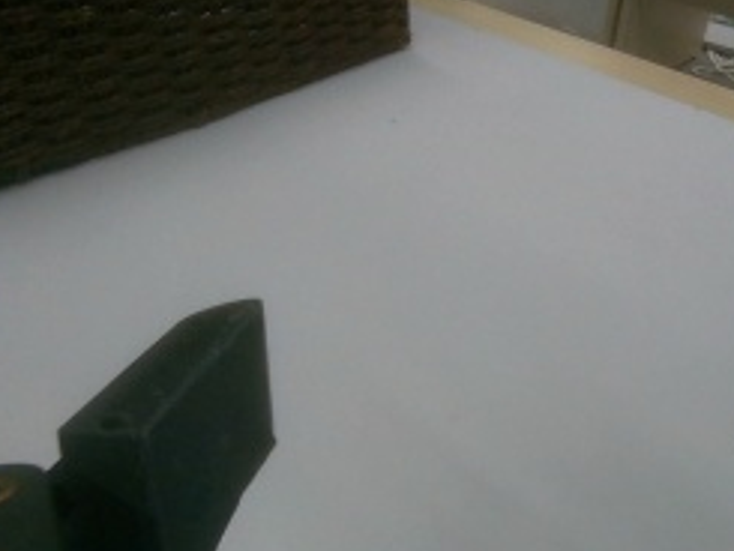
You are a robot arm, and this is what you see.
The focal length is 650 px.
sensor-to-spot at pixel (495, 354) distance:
10.3 in.
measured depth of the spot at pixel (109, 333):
11.2 in.
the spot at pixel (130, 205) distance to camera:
14.0 in.
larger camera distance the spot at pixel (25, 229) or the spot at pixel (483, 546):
The spot at pixel (25, 229).
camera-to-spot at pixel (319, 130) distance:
16.1 in.
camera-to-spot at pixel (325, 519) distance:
8.4 in.
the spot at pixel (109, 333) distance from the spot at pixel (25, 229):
3.9 in.
